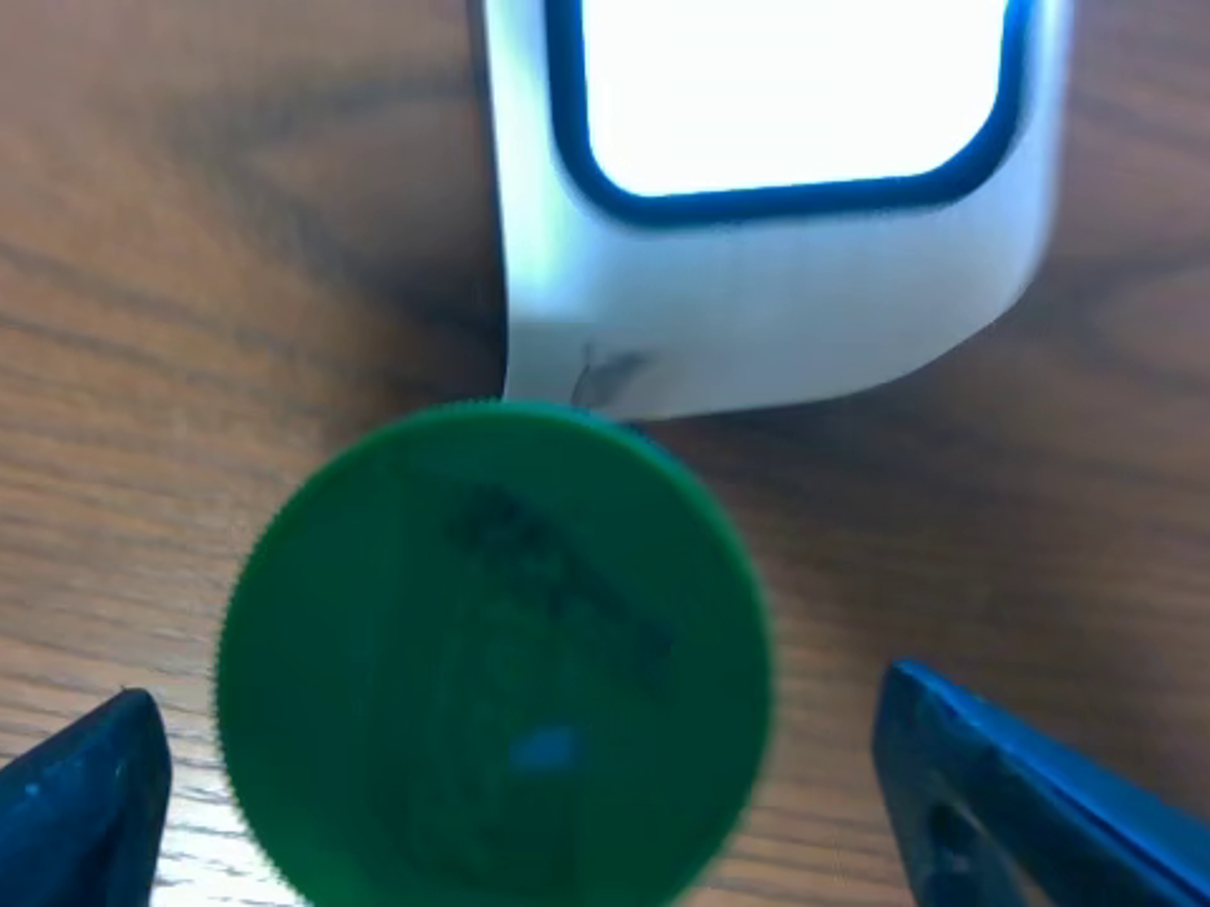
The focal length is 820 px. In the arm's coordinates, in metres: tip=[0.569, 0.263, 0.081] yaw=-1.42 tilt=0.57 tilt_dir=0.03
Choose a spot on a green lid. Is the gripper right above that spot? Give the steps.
Green lid: pixel (495, 684)
Going straight down, the gripper lands at: (499, 748)
Gap right in the image ≈ -0.001 m
Gap up in the image ≈ 0.007 m
Image right, in the arm's axes = (cos(yaw), sin(yaw)) = (cos(-1.42), sin(-1.42)) = (0.150, -0.989)
Image up, in the arm's axes = (-sin(yaw), cos(yaw)) = (0.989, 0.150)
Move = gap right × image right + gap up × image up = -0.001 × (0.150, -0.989) + 0.007 × (0.989, 0.150) = (0.007, 0.002) m
Target = tip + move = (0.569, 0.263) + (0.007, 0.002) = (0.576, 0.265) m
Length of the move = √(0.007² + 0.002²) = 0.007 m
Lined up (within 0.02 m)? 0.007 < 0.02, so yes
